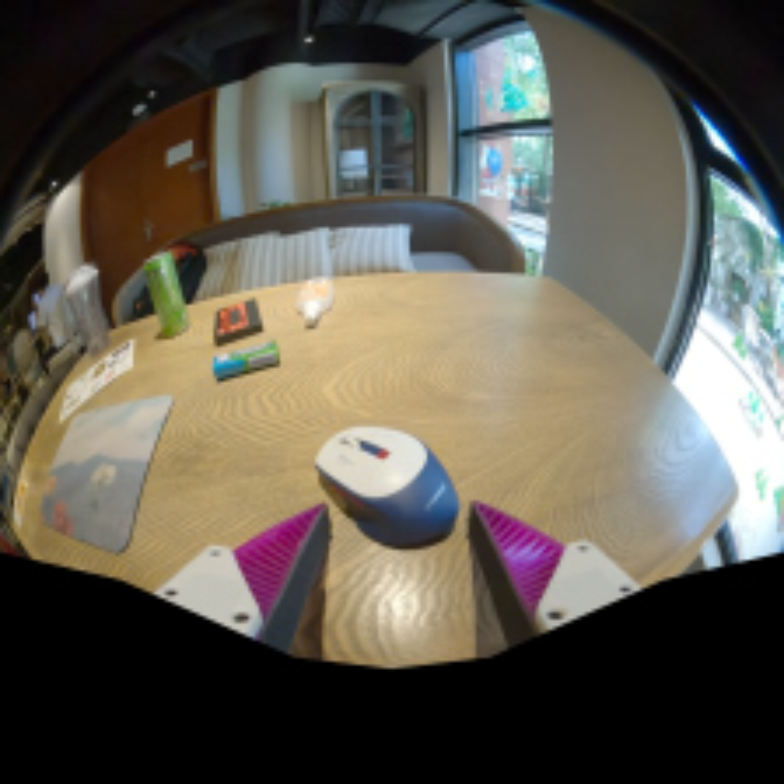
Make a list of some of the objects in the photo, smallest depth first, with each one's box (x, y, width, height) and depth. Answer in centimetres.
white computer mouse: [315, 427, 143, 119]; 18.1 cm
blue green small box: [214, 340, 66, 42]; 32.0 cm
green can: [144, 252, 45, 84]; 35.8 cm
black red box: [214, 301, 48, 45]; 41.1 cm
striped cushion: [238, 228, 94, 62]; 112.1 cm
striped cushion: [332, 224, 84, 52]; 113.8 cm
black bag: [130, 245, 76, 77]; 118.2 cm
striped cushion: [192, 242, 50, 59]; 121.3 cm
brown sofa: [112, 196, 413, 130]; 132.0 cm

